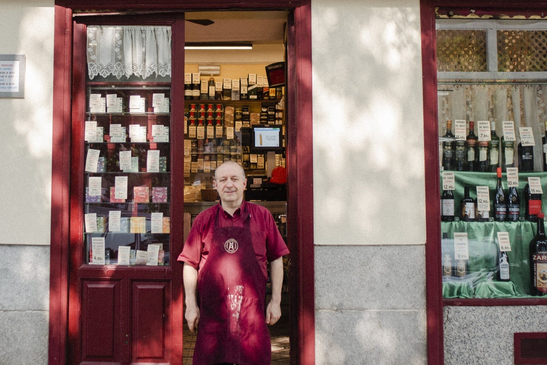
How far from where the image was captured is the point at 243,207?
4768 millimetres

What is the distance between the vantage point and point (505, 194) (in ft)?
19.0

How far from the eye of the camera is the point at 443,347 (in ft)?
17.5

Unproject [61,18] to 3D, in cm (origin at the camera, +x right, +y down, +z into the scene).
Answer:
(-165, -128, 516)

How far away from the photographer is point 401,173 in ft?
17.3

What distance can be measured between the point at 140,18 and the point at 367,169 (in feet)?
7.05

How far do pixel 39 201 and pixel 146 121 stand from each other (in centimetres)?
104

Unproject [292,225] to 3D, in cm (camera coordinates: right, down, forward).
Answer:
(14, 32, 538)

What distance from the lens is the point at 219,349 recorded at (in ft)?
15.3

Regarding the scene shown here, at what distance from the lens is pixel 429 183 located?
5294 millimetres

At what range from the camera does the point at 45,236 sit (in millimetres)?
5173

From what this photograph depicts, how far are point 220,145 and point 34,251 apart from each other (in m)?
4.97

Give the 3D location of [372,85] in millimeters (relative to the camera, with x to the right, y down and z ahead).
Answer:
(746, -745, 5241)

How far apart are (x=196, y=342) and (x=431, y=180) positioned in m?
2.11

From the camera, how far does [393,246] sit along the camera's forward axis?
5.26 meters

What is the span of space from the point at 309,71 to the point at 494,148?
1727 mm

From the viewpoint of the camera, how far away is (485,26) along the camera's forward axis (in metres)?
5.65

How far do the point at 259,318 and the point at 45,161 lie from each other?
6.64 feet
